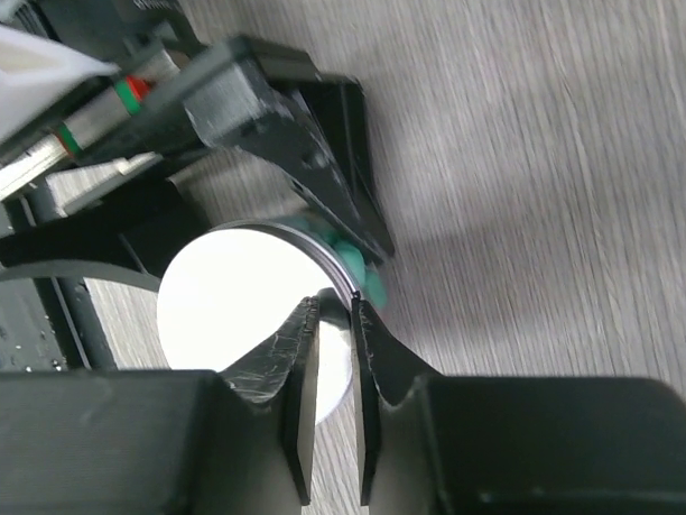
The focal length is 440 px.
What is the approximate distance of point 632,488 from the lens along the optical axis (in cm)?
3.0

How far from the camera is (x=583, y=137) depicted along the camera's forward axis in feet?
0.58

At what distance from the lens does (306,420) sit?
0.332 ft

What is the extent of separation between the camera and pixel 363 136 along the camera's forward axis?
19.4cm

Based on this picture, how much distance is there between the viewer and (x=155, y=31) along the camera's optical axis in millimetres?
137

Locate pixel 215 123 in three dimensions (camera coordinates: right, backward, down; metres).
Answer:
(-0.030, -0.104, -0.032)

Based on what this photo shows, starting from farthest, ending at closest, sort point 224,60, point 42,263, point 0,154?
point 42,263
point 0,154
point 224,60

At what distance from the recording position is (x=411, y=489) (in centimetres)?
4.9

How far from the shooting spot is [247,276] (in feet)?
0.51

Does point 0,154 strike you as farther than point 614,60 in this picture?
No

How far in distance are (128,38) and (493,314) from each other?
0.582ft

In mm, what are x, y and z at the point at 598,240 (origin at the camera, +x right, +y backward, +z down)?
(107, -183, -7)

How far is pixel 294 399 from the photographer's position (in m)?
0.08

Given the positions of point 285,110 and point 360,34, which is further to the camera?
point 360,34

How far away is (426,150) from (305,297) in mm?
93

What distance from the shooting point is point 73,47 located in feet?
0.43

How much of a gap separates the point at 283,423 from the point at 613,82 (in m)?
0.18

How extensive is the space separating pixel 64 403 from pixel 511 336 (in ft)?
0.65

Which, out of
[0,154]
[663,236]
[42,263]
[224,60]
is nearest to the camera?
[224,60]

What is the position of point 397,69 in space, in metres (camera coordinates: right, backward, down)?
(0.024, -0.192, -0.082)

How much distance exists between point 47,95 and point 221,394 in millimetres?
103

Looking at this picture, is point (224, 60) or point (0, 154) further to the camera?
point (0, 154)

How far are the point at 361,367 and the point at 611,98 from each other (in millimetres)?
155
